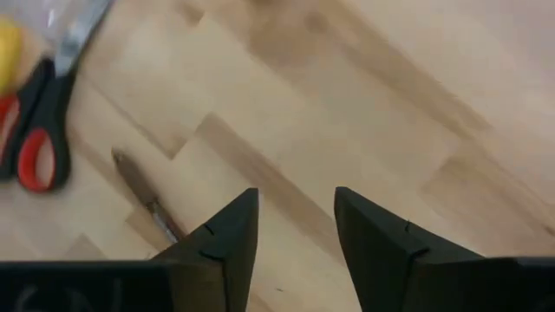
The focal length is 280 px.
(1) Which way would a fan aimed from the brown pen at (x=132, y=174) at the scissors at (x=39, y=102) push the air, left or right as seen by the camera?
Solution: left
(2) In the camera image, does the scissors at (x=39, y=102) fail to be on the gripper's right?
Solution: yes
